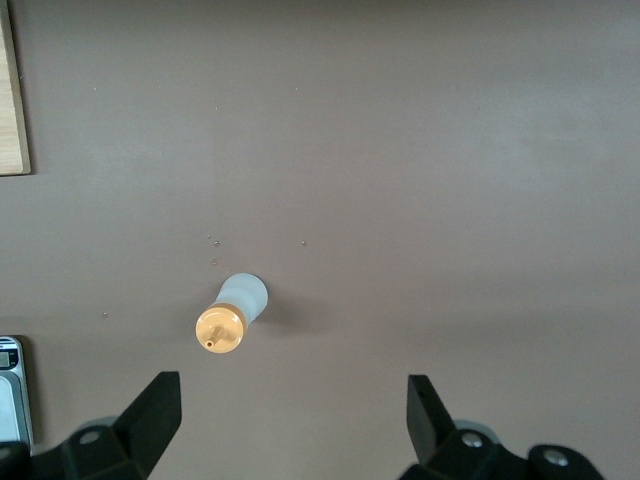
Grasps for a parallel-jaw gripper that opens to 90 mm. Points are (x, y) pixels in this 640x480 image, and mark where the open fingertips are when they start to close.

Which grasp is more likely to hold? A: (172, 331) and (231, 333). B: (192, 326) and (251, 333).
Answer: B

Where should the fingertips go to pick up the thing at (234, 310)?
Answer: [[216, 360], [230, 295]]

